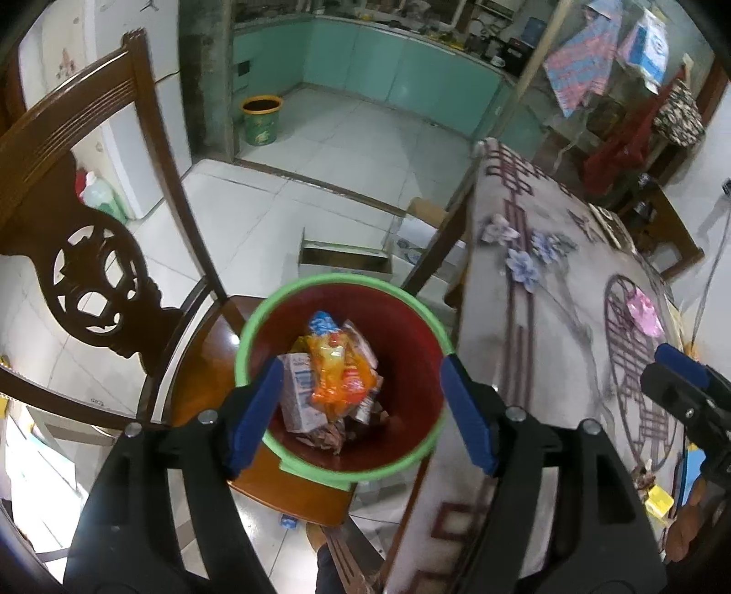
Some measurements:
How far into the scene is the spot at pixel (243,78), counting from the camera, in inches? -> 51.0 inches
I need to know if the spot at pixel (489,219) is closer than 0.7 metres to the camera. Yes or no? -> yes
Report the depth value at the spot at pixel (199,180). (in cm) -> 125.8 centimetres
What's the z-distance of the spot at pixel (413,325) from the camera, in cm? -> 36.1 centimetres
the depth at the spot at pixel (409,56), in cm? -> 168.1 centimetres
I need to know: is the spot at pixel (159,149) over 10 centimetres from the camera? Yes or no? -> yes
